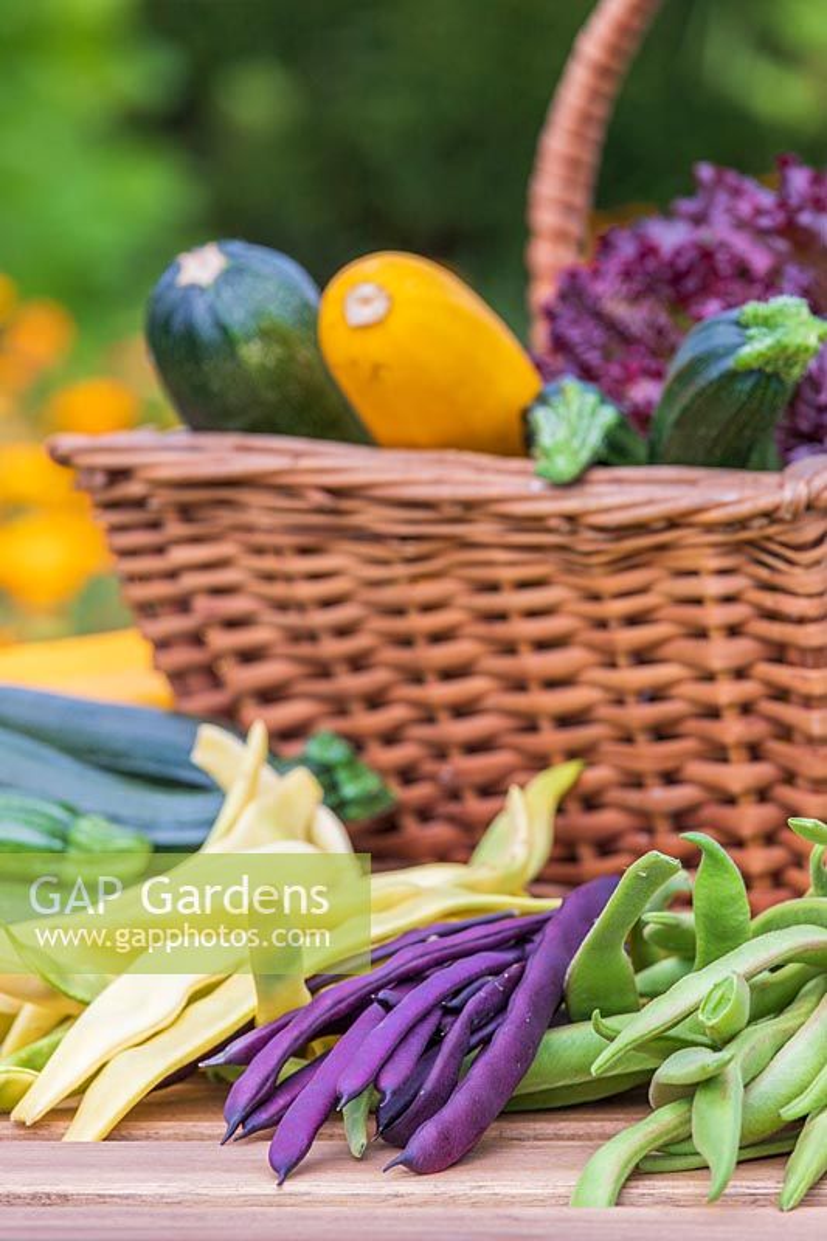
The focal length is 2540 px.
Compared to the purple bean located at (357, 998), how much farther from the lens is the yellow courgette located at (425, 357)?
176 mm
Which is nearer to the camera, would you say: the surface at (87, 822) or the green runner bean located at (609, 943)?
the green runner bean located at (609, 943)
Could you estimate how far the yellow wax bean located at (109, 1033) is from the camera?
775 mm
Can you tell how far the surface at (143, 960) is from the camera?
802 mm
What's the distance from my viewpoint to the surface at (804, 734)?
879 mm
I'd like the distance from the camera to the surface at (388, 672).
958 mm
